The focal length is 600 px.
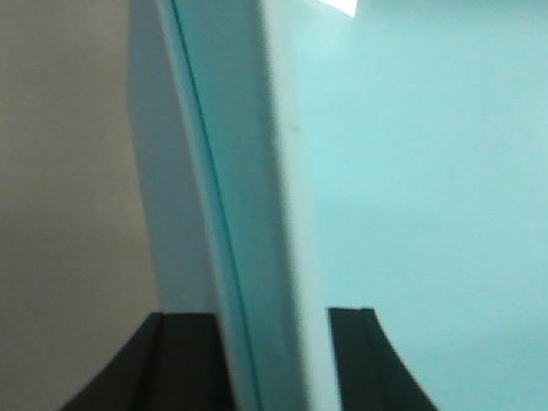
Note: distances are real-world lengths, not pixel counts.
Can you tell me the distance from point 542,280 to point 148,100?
0.477 feet

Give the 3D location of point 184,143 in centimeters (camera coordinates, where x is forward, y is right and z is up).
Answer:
(11.7, -1.8, 1.2)

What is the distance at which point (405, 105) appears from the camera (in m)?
0.204

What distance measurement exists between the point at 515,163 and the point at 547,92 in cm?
3.0

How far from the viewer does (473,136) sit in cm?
21.0

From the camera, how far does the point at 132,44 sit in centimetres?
21.6

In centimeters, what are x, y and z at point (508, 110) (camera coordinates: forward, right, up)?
(21.6, 8.2, 3.4)

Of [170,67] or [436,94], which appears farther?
[436,94]

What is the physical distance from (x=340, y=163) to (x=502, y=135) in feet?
0.204

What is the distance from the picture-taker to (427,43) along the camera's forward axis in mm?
208

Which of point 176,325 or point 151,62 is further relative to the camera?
point 151,62

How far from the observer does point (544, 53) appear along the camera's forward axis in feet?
0.730

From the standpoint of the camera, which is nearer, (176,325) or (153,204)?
(176,325)

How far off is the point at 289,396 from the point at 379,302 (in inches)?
4.47

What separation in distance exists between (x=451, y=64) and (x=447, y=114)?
18mm

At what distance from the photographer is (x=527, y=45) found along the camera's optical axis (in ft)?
0.725

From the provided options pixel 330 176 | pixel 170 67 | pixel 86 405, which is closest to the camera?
pixel 86 405

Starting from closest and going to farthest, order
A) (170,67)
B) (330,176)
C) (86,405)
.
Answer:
(86,405), (170,67), (330,176)

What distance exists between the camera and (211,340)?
96 millimetres

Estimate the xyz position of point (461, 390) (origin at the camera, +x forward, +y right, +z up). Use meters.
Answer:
(0.195, 0.058, -0.058)

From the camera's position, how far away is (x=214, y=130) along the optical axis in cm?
10.3

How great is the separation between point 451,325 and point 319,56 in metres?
0.096

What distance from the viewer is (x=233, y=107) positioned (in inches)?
3.70
